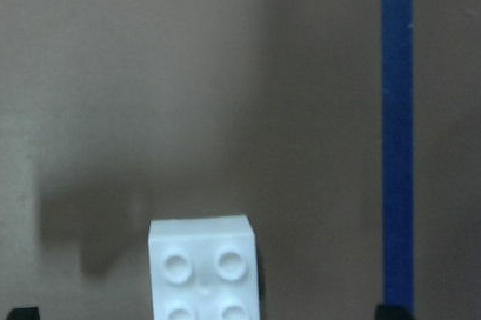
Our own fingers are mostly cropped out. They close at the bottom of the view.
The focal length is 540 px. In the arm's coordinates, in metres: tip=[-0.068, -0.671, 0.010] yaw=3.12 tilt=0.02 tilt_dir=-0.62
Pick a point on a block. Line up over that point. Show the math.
Block: at (202, 258)
Going straight down, the gripper lands at: (209, 311)
Error right in the picture ≈ -0.002 m
Error up in the picture ≈ 0.017 m
Picture right, in the arm's axes = (cos(yaw), sin(yaw)) = (cos(3.12), sin(3.12)) = (-1.000, 0.022)
Picture up, in the arm's axes = (-sin(yaw), cos(yaw)) = (-0.022, -1.000)
Move = error right × picture right + error up × picture up = -0.002 × (-1.000, 0.022) + 0.017 × (-0.022, -1.000) = (0.002, -0.017) m
New position = tip + move = (-0.068, -0.671) + (0.002, -0.017) = (-0.066, -0.688) m
Distance to move = √(0.002² + (-0.017)²) = 0.017 m
Lined up before the move (within 0.02 m)? 0.017 < 0.02, so yes
